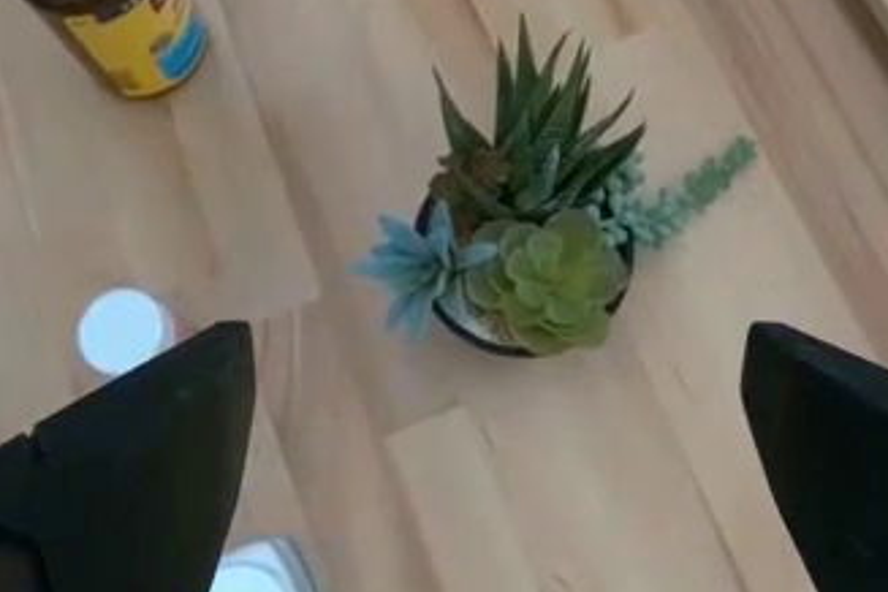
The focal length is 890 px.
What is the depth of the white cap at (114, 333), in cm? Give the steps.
Real size: about 4.0 cm
Edges: (83, 353), (161, 304)
Size in the image = sqrt((161 - 83)^2 + (353 - 304)^2) = 92 px
Distance from the camera = focal length * real size / size in the image = 890 * 4.0 / 92 = 38.7 cm
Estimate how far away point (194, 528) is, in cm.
8.7
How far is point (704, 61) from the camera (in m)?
0.502
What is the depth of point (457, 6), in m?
0.521
